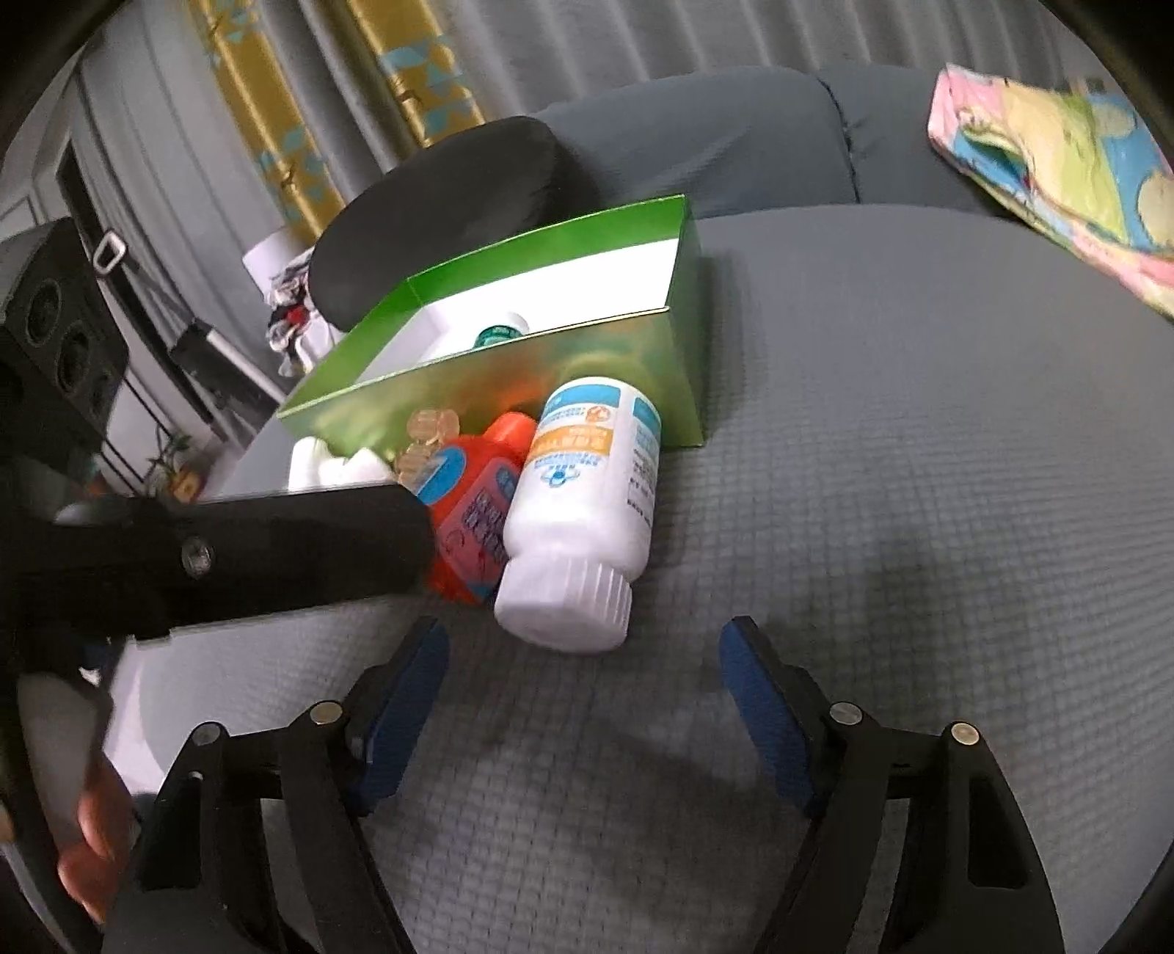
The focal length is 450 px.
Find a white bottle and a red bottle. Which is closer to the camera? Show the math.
White bottle: at (577, 534), depth ≈ 13.2 cm
Red bottle: at (470, 488), depth ≈ 16.5 cm
Depths: 13.2 < 16.5
Closer to the camera: white bottle
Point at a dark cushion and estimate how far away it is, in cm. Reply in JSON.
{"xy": [486, 183], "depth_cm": 38.4}
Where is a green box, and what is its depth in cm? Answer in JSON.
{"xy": [658, 349], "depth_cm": 16.0}
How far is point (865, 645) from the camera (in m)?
0.12
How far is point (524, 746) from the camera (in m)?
0.13
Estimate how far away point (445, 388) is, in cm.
19.9
